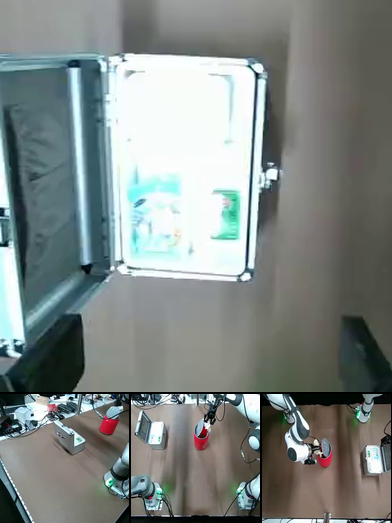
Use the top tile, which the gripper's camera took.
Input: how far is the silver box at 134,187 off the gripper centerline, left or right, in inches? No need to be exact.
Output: 5 inches to the left
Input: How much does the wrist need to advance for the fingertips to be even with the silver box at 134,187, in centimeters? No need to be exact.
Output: About 35 centimeters
